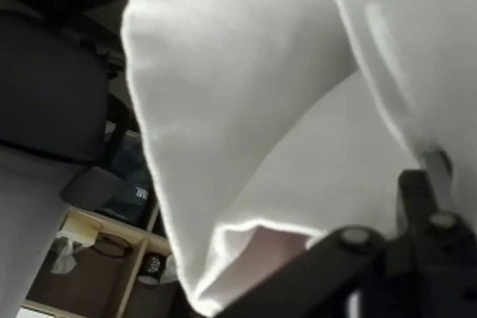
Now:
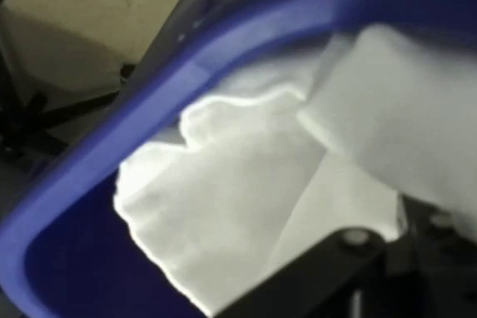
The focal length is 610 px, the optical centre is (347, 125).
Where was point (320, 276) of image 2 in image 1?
on the gripper
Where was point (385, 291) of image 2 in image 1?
on the gripper
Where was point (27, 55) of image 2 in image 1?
out of view
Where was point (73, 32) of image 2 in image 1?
out of view
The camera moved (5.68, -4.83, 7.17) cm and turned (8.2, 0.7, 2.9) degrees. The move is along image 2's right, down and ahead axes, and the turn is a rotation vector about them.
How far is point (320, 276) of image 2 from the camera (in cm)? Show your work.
Match in image 1: it moves with the camera, so can't triangulate
Estimated depth ≈ 10.8 cm
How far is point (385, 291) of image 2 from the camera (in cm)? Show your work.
Match in image 1: it moves with the camera, so can't triangulate
Estimated depth ≈ 12.0 cm
